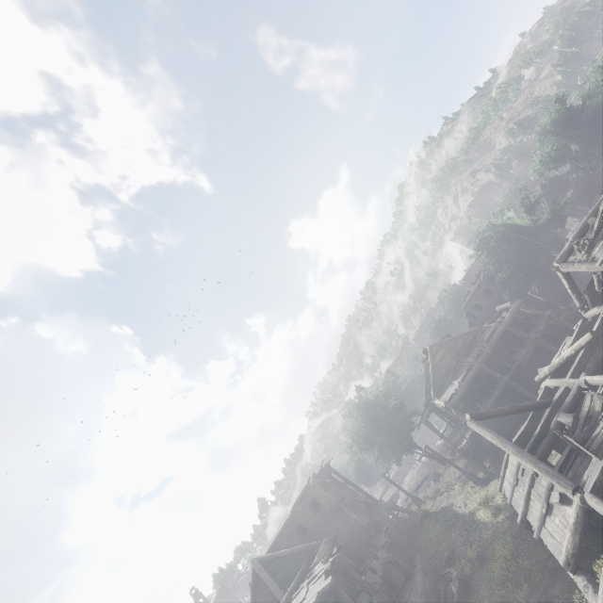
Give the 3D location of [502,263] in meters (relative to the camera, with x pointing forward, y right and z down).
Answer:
(32.53, 21.70, -4.12)

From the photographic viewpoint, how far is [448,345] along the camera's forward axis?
2964 centimetres

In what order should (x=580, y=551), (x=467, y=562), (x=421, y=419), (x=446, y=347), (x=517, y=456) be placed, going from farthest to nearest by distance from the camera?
(x=421, y=419), (x=446, y=347), (x=467, y=562), (x=517, y=456), (x=580, y=551)

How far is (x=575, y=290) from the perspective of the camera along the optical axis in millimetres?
16531

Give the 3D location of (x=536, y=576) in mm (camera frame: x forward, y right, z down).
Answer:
(13719, 10696, 12497)

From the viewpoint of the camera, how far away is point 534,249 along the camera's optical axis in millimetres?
31719

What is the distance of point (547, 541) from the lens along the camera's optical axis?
1115 cm

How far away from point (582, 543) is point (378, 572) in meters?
11.9

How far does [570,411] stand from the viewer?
14.0m

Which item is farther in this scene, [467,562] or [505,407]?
[467,562]

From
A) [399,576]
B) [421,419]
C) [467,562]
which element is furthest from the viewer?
[421,419]

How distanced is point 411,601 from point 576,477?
13457 millimetres

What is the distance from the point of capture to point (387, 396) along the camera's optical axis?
41.6 meters

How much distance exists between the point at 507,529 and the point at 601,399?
36.1ft

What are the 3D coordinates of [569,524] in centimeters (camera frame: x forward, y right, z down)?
(1008, 896, 745)

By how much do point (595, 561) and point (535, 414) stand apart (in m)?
7.20

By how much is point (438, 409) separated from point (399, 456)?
26.5 feet

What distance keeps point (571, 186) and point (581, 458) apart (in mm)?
45650

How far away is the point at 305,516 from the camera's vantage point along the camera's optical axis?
25.9m

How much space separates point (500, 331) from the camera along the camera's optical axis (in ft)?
87.1

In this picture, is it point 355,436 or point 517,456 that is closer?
point 517,456

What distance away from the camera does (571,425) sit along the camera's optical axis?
1337cm

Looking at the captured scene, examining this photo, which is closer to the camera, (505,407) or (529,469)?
(529,469)
